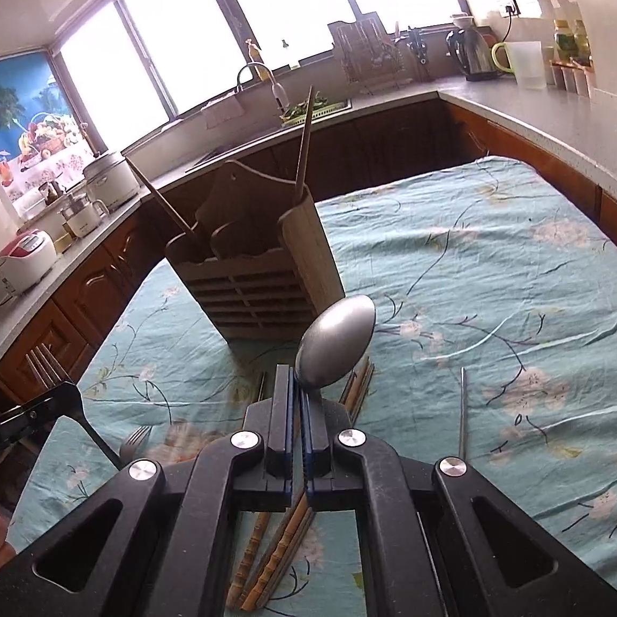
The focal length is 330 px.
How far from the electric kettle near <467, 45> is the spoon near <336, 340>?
Somewhere around 61.3 inches.
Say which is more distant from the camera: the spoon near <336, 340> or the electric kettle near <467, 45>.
the electric kettle
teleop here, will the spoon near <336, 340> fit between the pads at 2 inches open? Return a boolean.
True
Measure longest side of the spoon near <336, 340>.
Approximately 1.5 inches.
